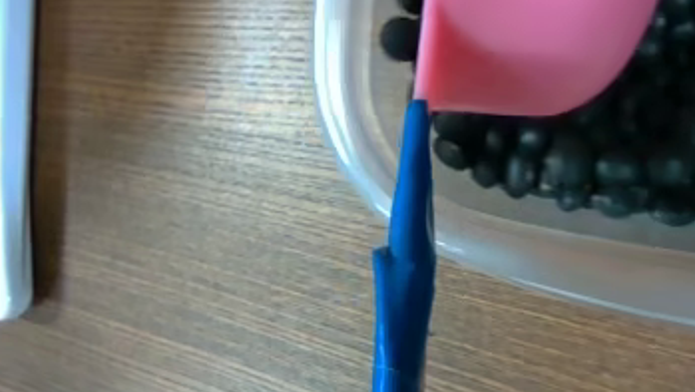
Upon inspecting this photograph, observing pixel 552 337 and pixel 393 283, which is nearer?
pixel 393 283

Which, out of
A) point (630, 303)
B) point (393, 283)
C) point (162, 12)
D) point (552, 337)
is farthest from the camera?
point (162, 12)

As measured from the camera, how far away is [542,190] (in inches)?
5.51

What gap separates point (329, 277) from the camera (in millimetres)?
217

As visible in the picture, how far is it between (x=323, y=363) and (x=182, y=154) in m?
0.093

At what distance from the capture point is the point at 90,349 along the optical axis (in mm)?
274

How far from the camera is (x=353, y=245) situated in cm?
21.2

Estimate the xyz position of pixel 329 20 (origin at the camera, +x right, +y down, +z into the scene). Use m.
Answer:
(-0.003, -0.035, 0.130)

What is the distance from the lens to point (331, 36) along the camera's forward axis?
130 millimetres

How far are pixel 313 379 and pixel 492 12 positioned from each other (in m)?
0.150

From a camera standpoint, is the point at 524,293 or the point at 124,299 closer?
the point at 524,293

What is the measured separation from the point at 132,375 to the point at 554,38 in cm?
21.8

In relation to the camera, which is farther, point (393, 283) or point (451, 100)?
point (451, 100)

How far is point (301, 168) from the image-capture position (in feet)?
0.724

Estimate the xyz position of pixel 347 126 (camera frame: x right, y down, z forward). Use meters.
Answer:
(0.000, -0.014, 0.129)

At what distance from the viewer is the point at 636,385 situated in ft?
0.563

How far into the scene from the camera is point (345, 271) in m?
0.214

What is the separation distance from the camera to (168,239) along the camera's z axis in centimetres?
25.1

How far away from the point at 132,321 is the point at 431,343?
0.418ft

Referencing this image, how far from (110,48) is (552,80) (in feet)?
0.646

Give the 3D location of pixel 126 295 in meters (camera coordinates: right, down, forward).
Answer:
(-0.087, 0.040, 0.262)

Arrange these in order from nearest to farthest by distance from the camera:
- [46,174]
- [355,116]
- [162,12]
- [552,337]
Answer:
[355,116] → [552,337] → [162,12] → [46,174]

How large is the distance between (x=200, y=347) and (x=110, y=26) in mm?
129
